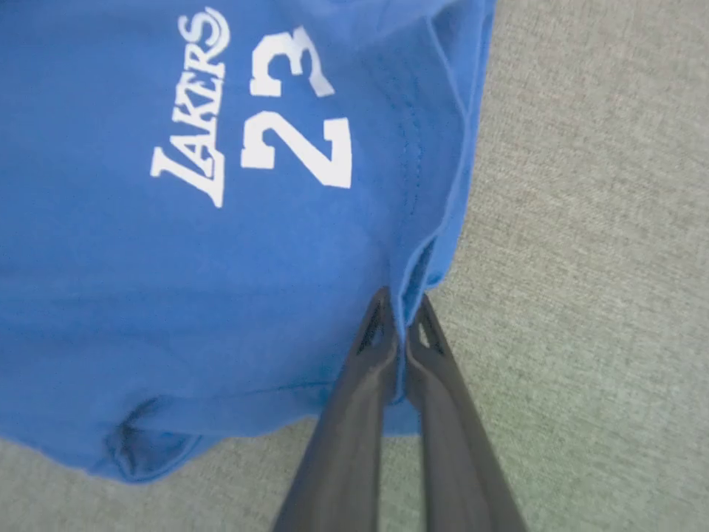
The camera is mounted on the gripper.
Depth to the spot at pixel 461,123, please. Use cm. Digits only.
9.1
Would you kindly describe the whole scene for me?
A blue Lakers garment with the number 23 in white lies on a plain greyish-beige textured surface. Two dark gripper fingers reach up from the bottom of the picture and appear to be pinching the edge of the fabric.
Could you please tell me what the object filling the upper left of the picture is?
It is a blue piece of clothing that looks like a sports jersey or shirt.
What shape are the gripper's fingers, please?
Long and narrow, tapering towards the tips
Can you estimate how far the garment @ 134,259 is from the spot at pixel 501,131? Use cm. Digits only.
11.1
